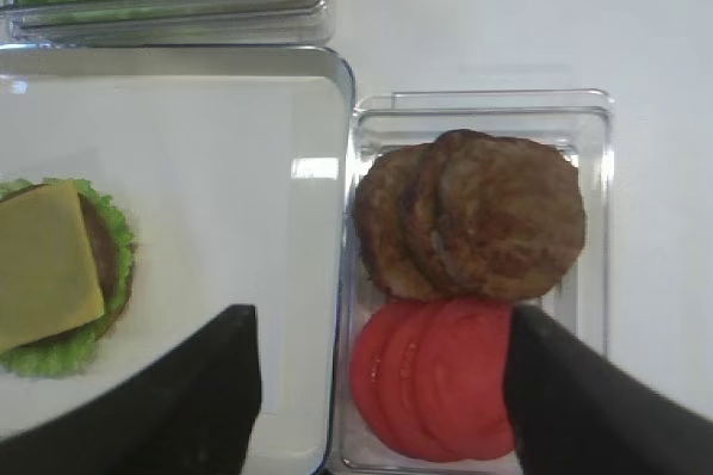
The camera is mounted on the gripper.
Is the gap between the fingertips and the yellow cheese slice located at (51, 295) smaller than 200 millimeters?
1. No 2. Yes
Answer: 1.
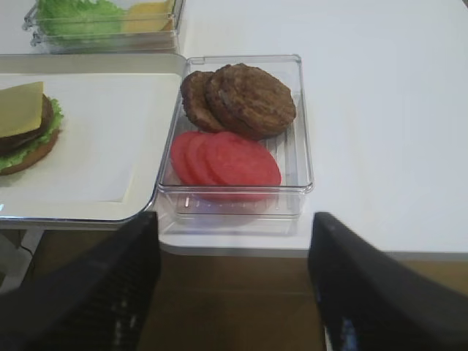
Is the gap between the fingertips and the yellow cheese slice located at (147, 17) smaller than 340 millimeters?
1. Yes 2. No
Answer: 2.
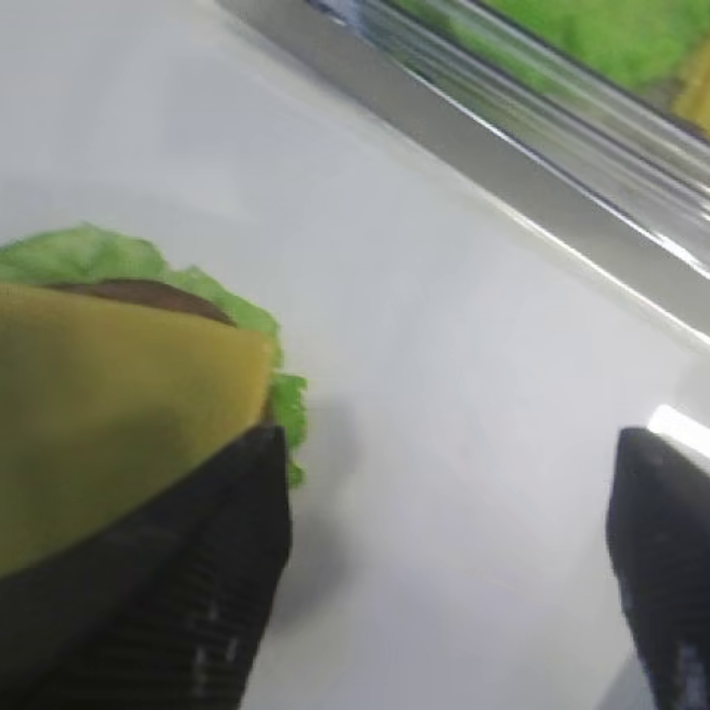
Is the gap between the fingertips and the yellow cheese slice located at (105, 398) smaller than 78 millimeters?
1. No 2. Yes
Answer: 1.
